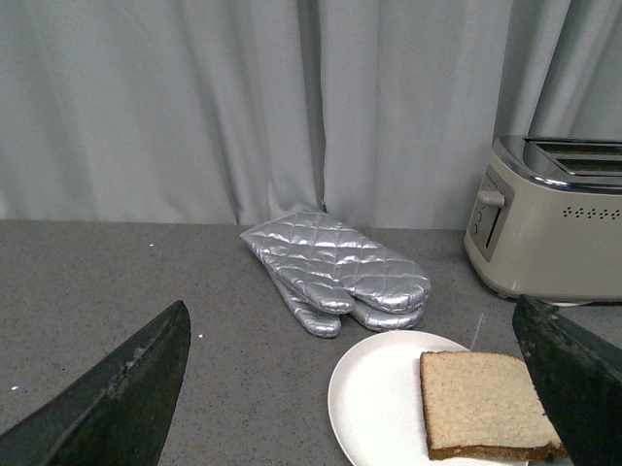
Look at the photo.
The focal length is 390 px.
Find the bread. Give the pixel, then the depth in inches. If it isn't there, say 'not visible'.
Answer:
(x=481, y=402), 15.0 inches
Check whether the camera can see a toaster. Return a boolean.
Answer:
true
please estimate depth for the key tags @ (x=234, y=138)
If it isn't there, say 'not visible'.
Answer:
not visible
